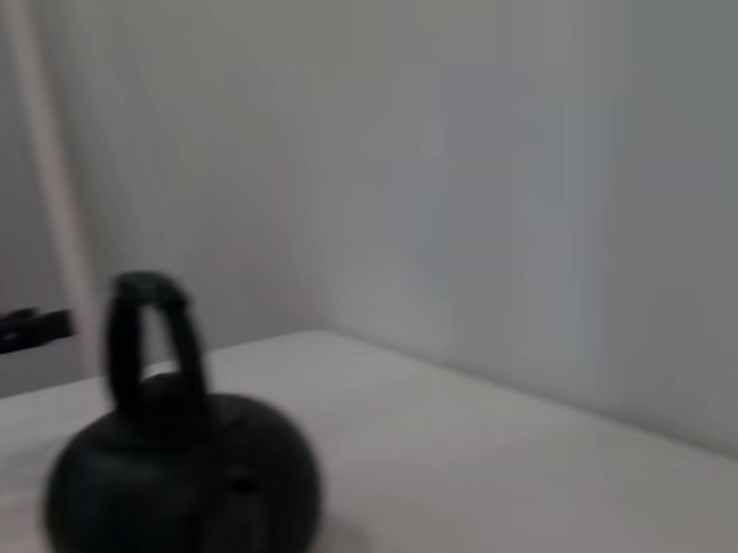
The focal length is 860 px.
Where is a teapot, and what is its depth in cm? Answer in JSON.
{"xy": [181, 506], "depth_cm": 38.0}
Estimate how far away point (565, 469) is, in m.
0.551
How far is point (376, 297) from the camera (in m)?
0.844
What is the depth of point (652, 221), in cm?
56.5
